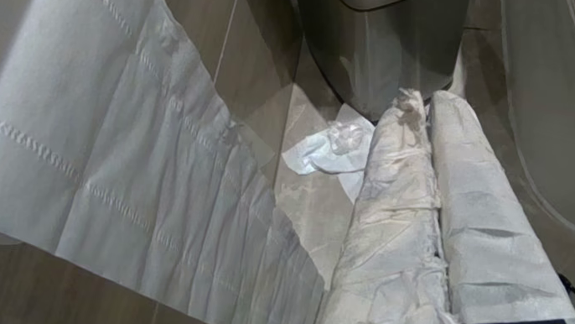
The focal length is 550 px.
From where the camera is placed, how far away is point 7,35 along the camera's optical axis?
16.2 cm

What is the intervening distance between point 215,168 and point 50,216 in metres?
0.12

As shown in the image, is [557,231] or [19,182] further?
[557,231]

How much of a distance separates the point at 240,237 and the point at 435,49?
1.387ft

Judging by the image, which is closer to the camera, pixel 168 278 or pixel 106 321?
pixel 168 278

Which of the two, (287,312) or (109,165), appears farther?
(287,312)

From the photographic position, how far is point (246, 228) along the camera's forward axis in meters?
0.36

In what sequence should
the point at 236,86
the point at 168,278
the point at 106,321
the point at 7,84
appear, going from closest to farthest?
1. the point at 7,84
2. the point at 168,278
3. the point at 106,321
4. the point at 236,86

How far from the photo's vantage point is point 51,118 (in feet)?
0.57

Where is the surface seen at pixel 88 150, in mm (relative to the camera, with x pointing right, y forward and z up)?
(-65, 193, 4)

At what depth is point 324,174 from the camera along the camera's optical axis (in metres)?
0.79

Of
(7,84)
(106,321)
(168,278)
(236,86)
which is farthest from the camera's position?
(236,86)

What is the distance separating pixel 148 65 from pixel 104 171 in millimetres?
45

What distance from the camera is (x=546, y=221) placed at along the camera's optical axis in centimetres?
68.6

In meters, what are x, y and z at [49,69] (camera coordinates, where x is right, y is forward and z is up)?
(-0.069, 0.172, 0.028)

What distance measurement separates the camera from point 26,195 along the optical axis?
0.552ft

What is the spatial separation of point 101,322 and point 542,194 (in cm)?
56.0

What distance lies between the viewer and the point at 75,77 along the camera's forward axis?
0.18m

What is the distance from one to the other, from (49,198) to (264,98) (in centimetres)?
55.4

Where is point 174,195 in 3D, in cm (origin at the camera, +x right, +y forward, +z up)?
(-4.9, 25.5, -1.5)

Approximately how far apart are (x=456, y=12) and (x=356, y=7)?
14.3 cm

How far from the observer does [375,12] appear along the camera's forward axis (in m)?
0.56

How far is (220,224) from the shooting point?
1.031 ft
